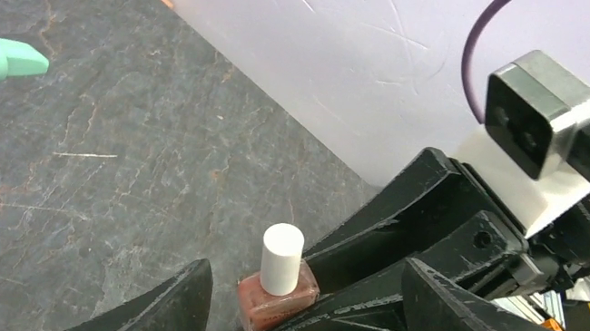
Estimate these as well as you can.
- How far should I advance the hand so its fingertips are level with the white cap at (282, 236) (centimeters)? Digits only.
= 1.0
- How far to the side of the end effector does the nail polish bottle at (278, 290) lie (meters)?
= left by 0.012
